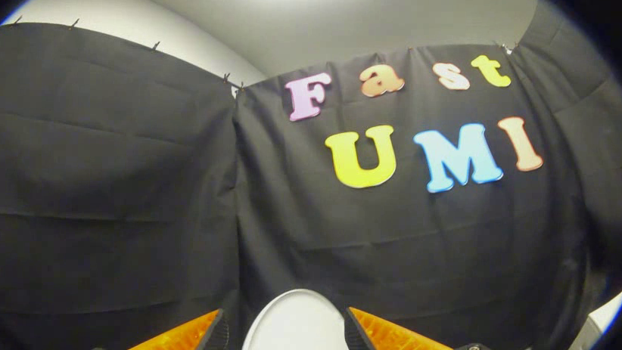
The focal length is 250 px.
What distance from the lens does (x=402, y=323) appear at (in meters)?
0.817

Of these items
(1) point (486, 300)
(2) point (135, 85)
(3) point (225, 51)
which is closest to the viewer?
(1) point (486, 300)

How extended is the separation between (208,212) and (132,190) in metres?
0.373

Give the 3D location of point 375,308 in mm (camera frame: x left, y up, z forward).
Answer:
(-291, -634, 885)

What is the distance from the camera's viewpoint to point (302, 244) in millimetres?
1079

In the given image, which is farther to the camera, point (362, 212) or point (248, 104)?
point (248, 104)

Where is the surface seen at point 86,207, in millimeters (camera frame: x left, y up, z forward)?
(718, -86, 550)

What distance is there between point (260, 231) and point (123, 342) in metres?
0.836

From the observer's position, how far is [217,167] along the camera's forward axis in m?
1.170

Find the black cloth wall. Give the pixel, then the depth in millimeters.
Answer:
[102, 191], 621 millimeters

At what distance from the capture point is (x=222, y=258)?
38.60 inches

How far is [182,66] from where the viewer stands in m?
1.178

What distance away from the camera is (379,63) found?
1.304m

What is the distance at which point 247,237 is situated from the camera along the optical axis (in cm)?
112.0

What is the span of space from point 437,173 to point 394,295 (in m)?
0.622

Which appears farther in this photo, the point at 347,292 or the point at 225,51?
the point at 225,51

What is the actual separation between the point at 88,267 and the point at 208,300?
516 millimetres

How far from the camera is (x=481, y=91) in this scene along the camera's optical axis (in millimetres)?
1024
